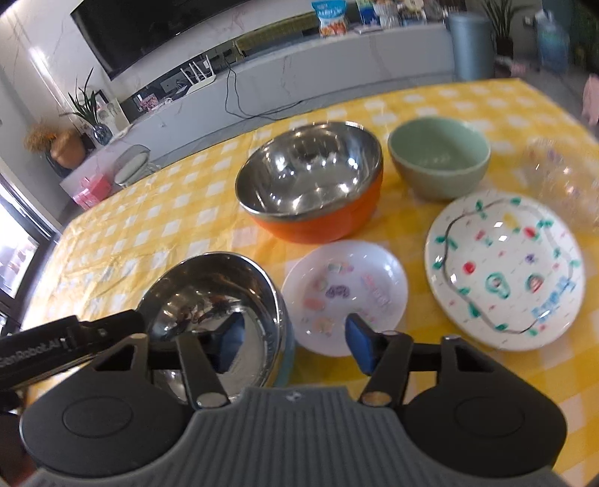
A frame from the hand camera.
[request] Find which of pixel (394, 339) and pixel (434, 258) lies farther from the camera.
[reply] Pixel (434, 258)
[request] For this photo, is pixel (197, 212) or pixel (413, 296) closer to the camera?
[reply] Pixel (413, 296)
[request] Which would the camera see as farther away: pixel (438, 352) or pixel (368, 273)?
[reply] Pixel (368, 273)
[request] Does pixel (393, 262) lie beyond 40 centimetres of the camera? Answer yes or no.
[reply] No
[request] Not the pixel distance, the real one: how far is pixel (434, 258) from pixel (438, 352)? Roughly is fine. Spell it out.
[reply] Fourteen centimetres
